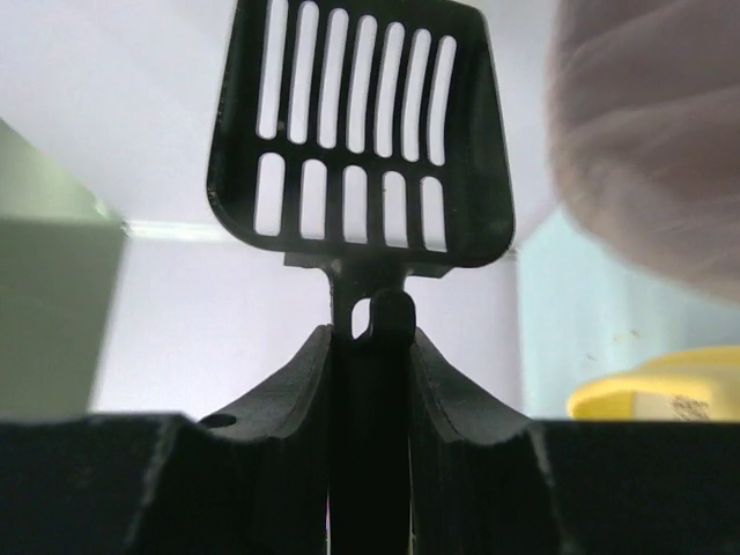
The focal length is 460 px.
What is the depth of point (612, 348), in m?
0.609
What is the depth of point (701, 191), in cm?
15.0
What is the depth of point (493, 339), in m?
1.070
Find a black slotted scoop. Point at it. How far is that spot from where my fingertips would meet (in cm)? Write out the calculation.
Where the fingertips would meet: pixel (365, 328), depth ≈ 14.9 cm
Black slotted scoop: pixel (437, 174), depth ≈ 17.7 cm
Forward = object depth − fingertip depth = 17.7 − 14.9 = 2.8 cm
Right of the fingertips ≈ 2.8 cm
Down from the fingertips ≈ -5.7 cm
Total distance = √(forward² + right² + down²) = √(2.8² + 2.8² + (-5.7)²) = 6.9 cm
